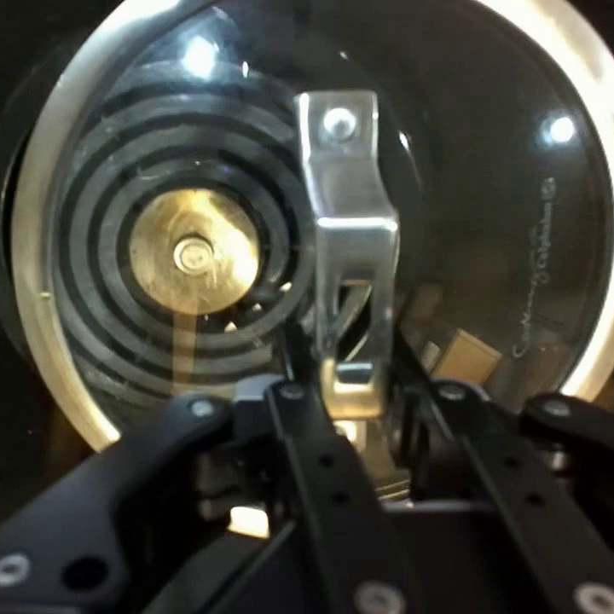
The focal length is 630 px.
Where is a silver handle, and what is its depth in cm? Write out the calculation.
Pixel: (358, 242)
Edges: (341, 90), (367, 418)
Size in pixels = √((367 - 341)² + (418 - 90)²) = 329 px
Physical size ≈ 7.8 cm
Depth = focal length · physical size / size in pixels = 630 · 7.8 / 329 = 14.9 cm
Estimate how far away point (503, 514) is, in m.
0.09
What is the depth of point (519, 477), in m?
0.10
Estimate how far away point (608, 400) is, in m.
0.29
